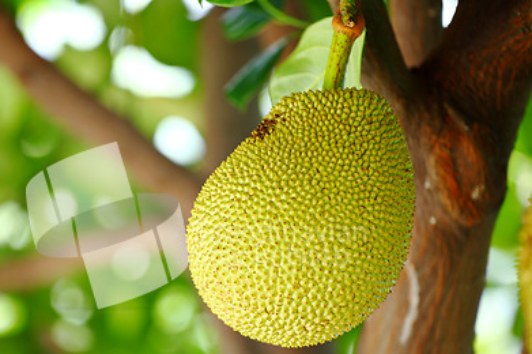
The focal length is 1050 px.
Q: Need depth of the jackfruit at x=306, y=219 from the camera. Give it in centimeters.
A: About 108.6 cm.
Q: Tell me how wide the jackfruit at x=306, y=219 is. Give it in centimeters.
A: Probably around 21.9 cm.
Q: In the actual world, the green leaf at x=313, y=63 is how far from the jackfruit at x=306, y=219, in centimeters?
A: I'd say 27.4 cm.
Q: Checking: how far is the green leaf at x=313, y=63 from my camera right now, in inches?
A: Its depth is about 50.3 in.
